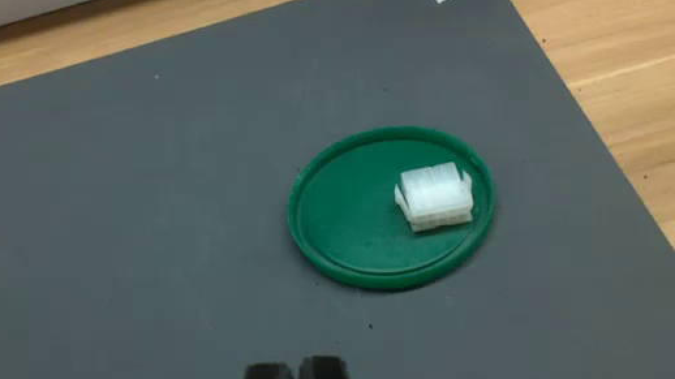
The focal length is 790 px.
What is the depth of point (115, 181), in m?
0.396
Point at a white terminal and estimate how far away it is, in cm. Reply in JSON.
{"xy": [435, 197], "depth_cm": 31.7}
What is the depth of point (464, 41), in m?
0.395
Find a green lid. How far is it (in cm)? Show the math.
Location: (343, 219)
Edge pixels: (288, 208), (494, 208)
Size in the image = 494 - 288 = 206 px
Actual size ≈ 8.5 cm
Distance from the camera = focal length * actual size / size in the image = 790 * 8.5 / 206 = 32.6 cm
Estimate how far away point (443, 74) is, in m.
0.382
